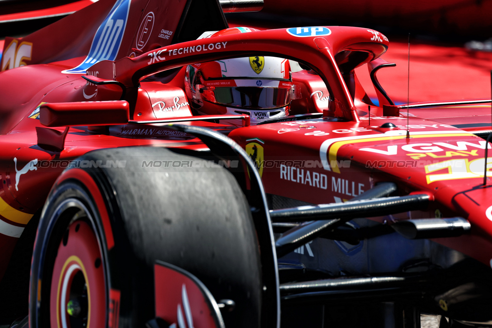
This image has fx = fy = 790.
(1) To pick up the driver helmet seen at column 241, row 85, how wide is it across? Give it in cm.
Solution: I'd estimate 24.4 centimetres.
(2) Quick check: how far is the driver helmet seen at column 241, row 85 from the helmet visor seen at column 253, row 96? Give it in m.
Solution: Just about 0.040 metres.
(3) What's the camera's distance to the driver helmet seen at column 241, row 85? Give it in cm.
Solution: 191.9 centimetres.
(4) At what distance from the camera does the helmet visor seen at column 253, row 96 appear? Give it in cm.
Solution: Close to 193.4 centimetres.
